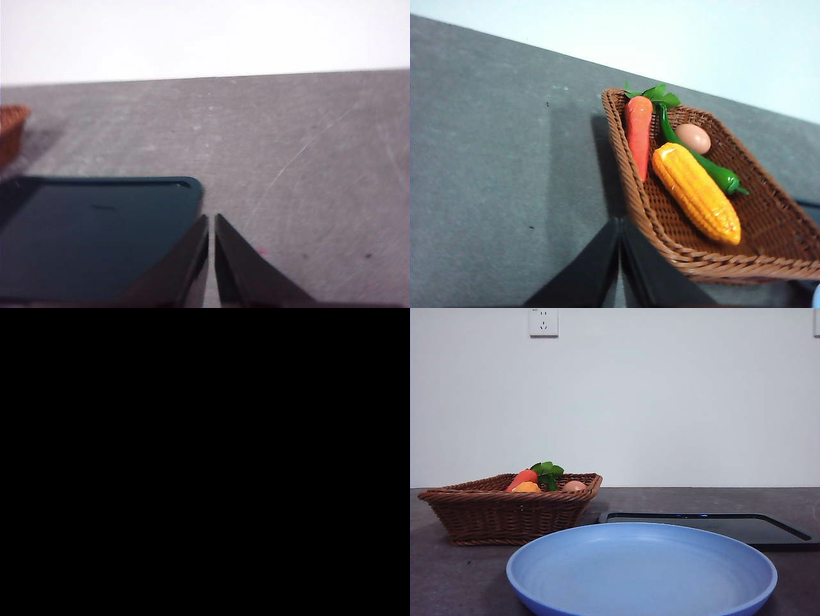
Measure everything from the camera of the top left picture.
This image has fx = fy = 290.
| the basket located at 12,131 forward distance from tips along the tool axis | 0.287 metres |
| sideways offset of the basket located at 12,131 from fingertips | Left 0.278 metres |
